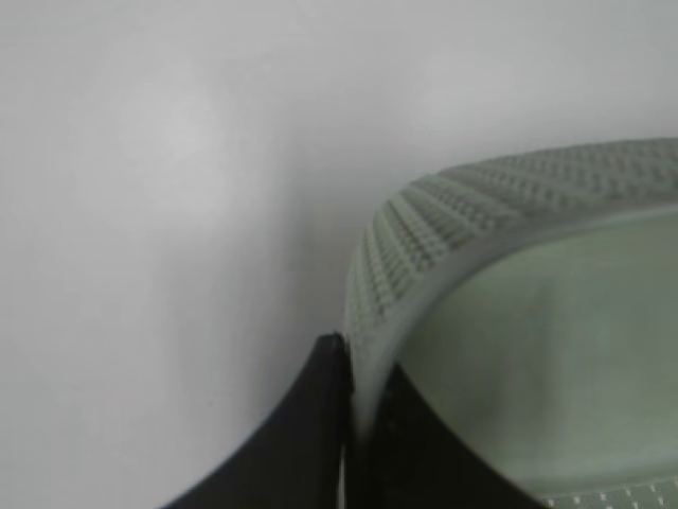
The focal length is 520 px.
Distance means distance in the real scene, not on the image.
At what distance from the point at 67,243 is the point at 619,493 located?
243 mm

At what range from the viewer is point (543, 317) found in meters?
0.187

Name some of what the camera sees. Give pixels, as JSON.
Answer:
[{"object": "basket wall", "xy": [424, 255]}]

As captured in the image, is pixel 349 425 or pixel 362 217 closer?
pixel 349 425

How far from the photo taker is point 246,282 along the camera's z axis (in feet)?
0.768

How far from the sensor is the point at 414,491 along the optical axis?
64 mm

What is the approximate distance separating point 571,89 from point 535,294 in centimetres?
10.3

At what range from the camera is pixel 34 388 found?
9.21 inches

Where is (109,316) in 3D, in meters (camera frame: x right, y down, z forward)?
(-0.103, 0.034, 0.231)

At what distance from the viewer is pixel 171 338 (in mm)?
235

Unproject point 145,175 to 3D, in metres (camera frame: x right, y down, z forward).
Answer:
(-0.084, -0.027, 0.223)

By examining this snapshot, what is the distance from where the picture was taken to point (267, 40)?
0.218 m

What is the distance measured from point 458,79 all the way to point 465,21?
0.077 ft

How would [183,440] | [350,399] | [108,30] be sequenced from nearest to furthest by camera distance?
[350,399]
[108,30]
[183,440]

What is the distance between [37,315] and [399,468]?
21.2 centimetres

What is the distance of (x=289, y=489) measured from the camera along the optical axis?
0.211ft

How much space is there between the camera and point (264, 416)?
9.66 inches

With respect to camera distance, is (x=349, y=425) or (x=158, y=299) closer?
(x=349, y=425)
